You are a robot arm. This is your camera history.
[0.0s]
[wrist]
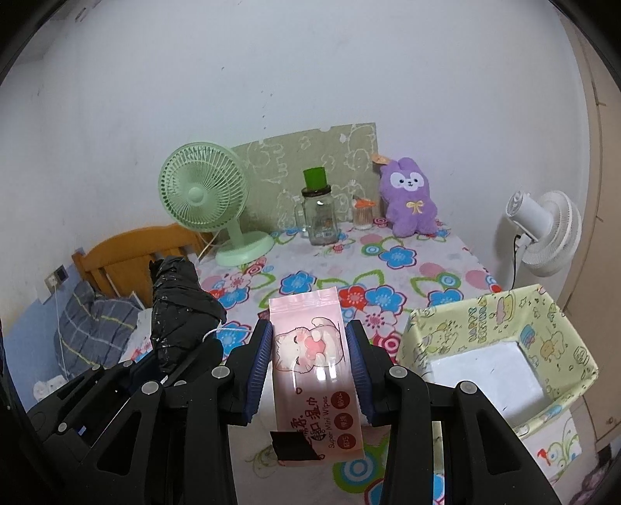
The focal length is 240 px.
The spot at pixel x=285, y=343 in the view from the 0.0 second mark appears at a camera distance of 11.2 cm.
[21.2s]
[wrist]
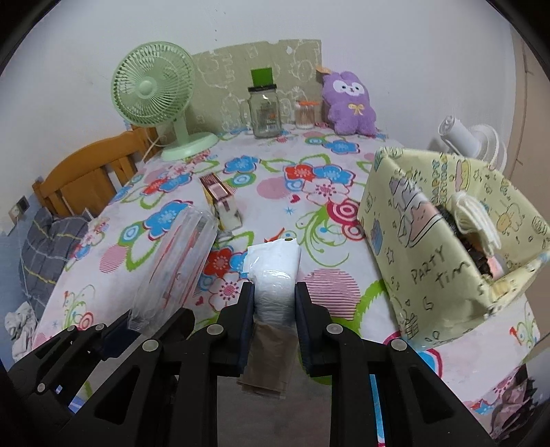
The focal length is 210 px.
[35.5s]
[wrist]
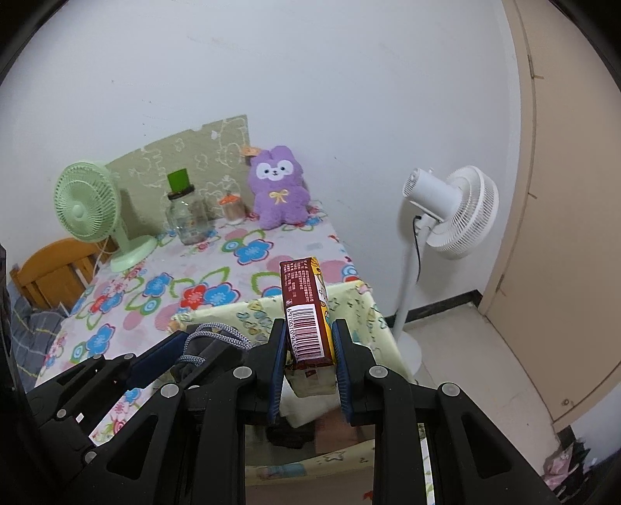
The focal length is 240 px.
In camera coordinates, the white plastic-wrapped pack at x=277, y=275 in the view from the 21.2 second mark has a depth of 11.3 cm.
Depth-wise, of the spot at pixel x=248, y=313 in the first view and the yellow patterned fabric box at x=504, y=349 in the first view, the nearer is the yellow patterned fabric box at x=504, y=349 in the first view.
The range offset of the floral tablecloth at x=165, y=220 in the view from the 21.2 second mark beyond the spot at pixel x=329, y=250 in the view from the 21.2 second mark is 7.5 cm.
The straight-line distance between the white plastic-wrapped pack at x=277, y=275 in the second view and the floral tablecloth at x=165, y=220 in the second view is 24.3 cm.
